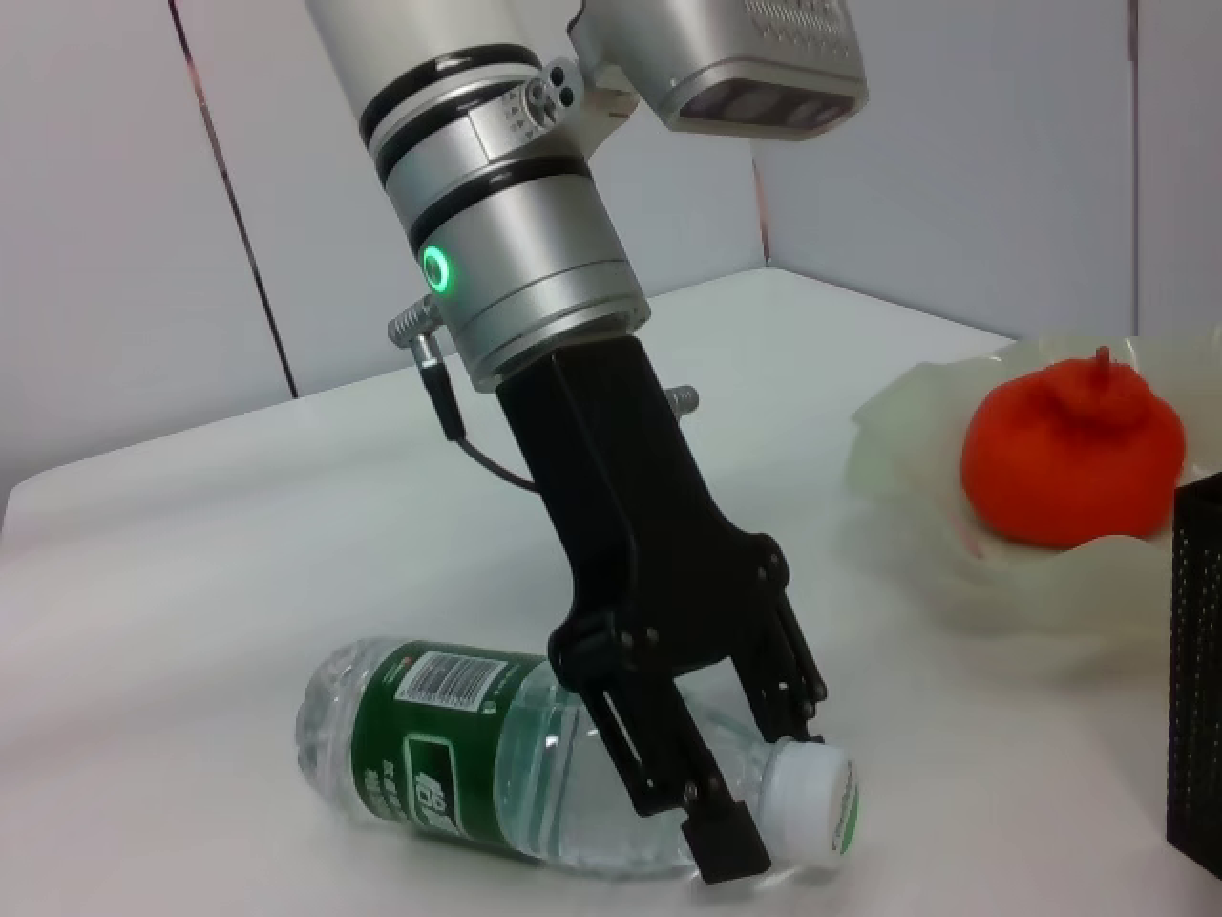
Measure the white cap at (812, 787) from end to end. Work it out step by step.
Actual span ~ 3.2 cm
Edges: (799, 861), (820, 743)
Span in the image = sqrt((820 - 799)**2 + (861 - 743)**2) = 120 px
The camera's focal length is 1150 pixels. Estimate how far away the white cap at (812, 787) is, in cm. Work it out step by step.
Distance = focal length * actual span / span in the image = 1150 * 3.2 / 120 = 30.7 cm
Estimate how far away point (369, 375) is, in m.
0.907
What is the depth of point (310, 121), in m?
0.824
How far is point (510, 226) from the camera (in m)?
0.310
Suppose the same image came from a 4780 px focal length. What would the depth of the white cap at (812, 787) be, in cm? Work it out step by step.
Distance = focal length * actual span / span in the image = 4780 * 3.2 / 120 = 127.5 cm
